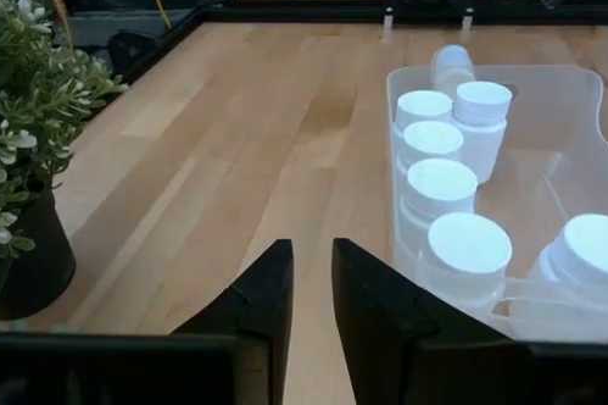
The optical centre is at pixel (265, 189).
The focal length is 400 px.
> camera frame is x right, y down, z forward. where is the bottle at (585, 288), in meters?
0.141, 0.044, 0.172
